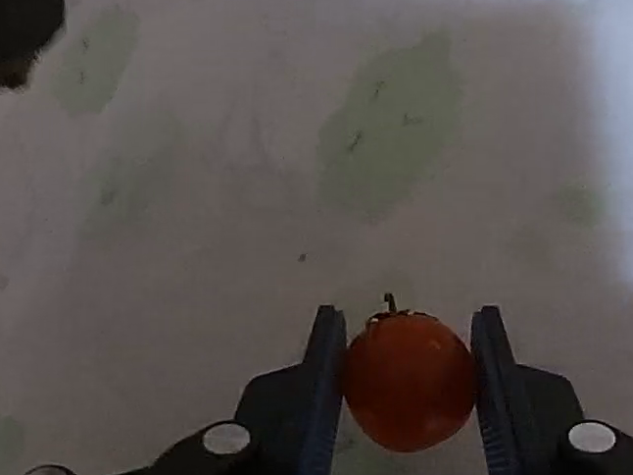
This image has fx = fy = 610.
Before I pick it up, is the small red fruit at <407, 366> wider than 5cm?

Nope.

